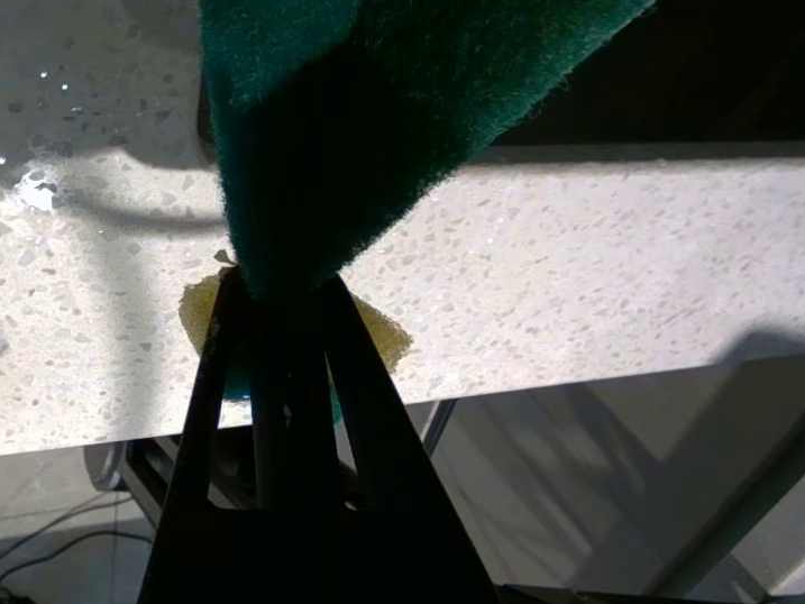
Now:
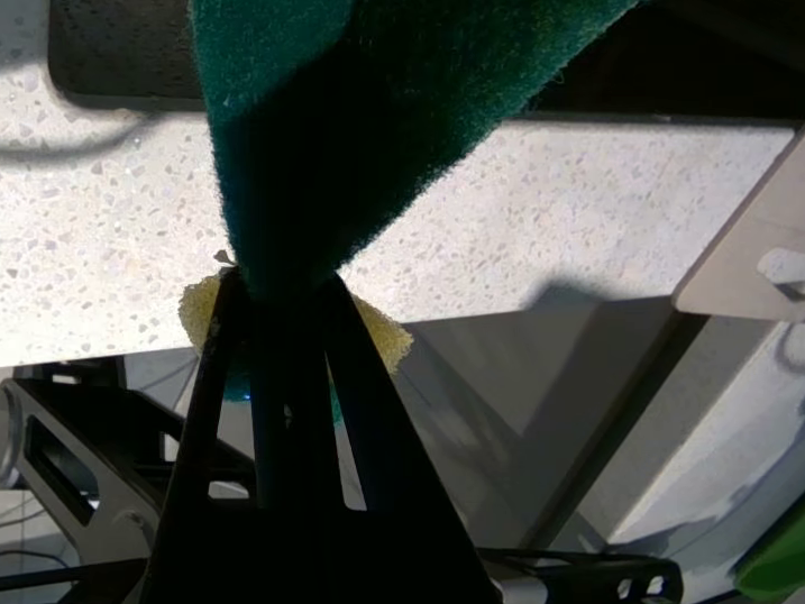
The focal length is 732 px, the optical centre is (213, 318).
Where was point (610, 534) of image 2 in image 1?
[773, 586]
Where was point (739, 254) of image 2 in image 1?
out of view
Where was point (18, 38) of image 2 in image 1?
[166, 98]
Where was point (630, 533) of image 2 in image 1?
[797, 586]
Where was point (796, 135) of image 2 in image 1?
out of view
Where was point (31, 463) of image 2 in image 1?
[131, 465]
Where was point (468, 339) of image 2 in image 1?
hidden
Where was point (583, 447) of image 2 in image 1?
[739, 484]
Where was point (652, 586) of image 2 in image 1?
out of view
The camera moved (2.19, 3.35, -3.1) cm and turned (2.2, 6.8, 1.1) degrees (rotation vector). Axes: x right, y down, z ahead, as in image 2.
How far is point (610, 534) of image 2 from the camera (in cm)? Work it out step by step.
In image 1: (773, 586)
Lens distortion: small
Corrected for the turn = (773, 586) rotated by (-2.2, -6.8, -1.1) degrees = (657, 587)
Shift in y = 587 − 534 = 53 px
Pixels from centre = 587 − 318 = 269 px
Depth = (focal length × move down − pixels from centre × move ahead) / shift = (732 × 3.35 − 269 × (-3.1)) / 53 = (2452.2 − (-833.9)) / 53 = 3286.1 / 53 = 62.0 cm
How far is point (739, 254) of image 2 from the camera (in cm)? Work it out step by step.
In image 1: out of view, so can't triangulate
Depth by eye ≈ 42.2 cm
